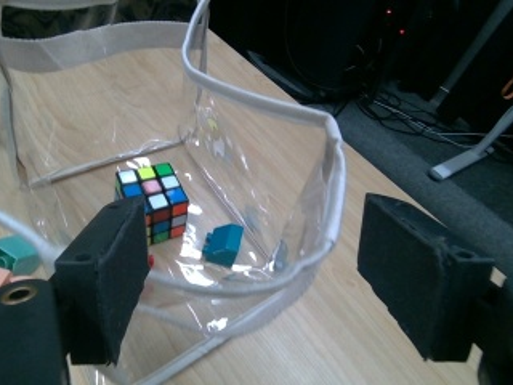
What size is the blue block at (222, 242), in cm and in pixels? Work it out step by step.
True size ~ 3.8 cm
Endpoints: (216, 262), (228, 225)
Size in pixels = sqrt((228 - 216)**2 + (262 - 225)**2) = 39 px
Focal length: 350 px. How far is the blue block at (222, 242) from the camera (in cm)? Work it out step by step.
Depth = focal length * true size / size in pixels = 350 * 3.8 / 39 = 34.1 cm
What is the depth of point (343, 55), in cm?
157.5
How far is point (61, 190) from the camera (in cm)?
37.8
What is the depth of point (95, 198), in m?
0.38
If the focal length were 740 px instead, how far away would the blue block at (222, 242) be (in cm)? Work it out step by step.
Depth = focal length * true size / size in pixels = 740 * 3.8 / 39 = 72.1 cm
